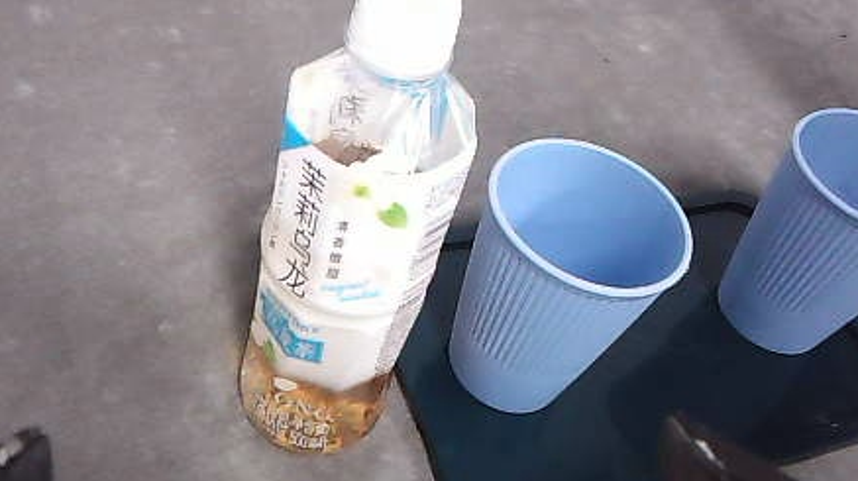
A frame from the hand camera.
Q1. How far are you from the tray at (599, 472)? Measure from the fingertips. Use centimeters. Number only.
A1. 30.2

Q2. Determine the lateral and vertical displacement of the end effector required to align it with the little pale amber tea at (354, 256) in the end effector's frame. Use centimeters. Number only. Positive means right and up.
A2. -0.2, -3.5

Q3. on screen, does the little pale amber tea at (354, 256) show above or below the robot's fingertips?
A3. Above

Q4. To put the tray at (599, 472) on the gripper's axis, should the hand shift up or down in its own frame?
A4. down

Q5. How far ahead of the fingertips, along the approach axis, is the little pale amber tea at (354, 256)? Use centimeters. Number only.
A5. 15.9

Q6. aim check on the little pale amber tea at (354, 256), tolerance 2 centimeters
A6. Nope

